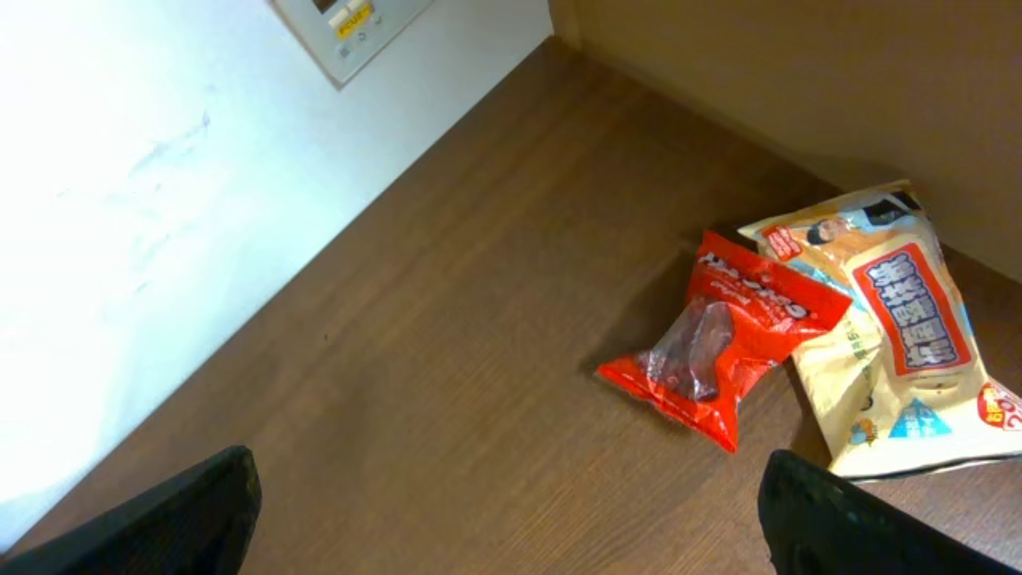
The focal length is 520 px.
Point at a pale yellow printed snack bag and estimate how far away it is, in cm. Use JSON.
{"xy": [917, 416], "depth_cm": 31.5}
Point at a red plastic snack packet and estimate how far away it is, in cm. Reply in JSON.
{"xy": [760, 309], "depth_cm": 35.9}
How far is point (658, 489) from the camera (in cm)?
37.8
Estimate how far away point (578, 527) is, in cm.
38.2
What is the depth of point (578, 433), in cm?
41.1
